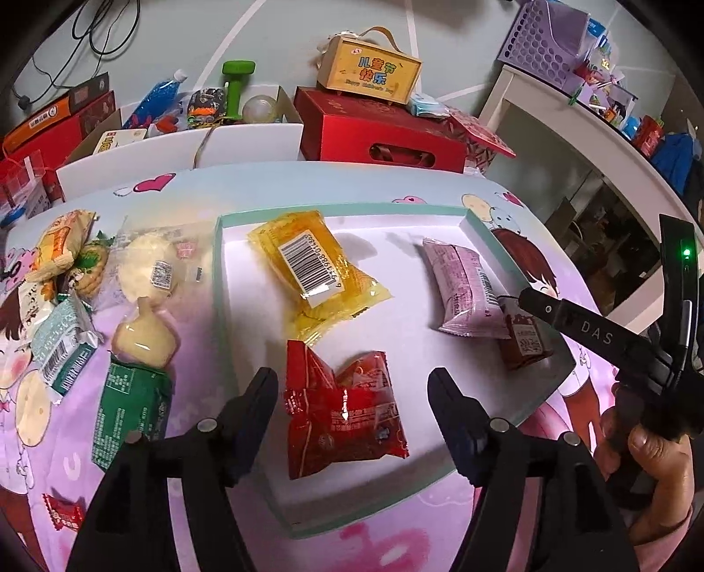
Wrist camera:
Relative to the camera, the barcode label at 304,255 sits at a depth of 6.7 in.
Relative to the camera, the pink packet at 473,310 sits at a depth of 7.8 in.
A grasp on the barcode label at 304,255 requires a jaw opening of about 1.0 in.
